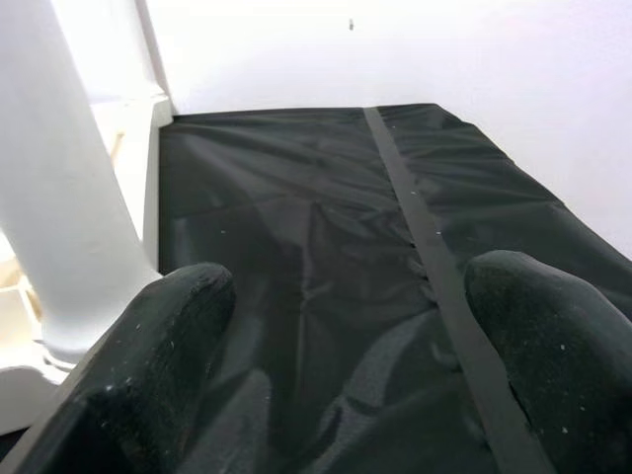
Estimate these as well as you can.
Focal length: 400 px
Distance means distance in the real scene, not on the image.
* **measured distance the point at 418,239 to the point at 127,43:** 426 millimeters.
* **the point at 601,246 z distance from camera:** 278 millimeters.
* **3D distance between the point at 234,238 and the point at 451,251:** 158 millimeters.
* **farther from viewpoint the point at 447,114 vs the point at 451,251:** The point at 447,114.
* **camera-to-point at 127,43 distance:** 483 millimeters.
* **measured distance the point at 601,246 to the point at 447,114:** 292 millimeters.
